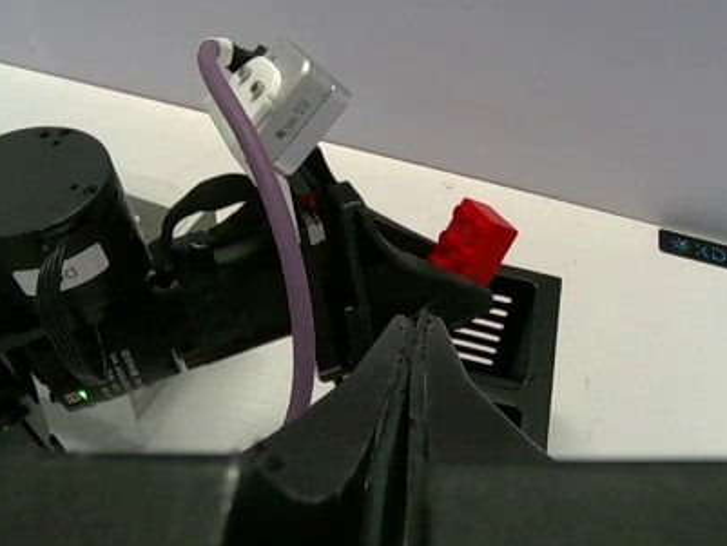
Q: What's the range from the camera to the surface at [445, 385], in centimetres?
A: 10.5 centimeters.
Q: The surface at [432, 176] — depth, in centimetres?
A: 69.0 centimeters.
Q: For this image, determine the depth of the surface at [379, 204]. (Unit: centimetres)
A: 65.8 centimeters.
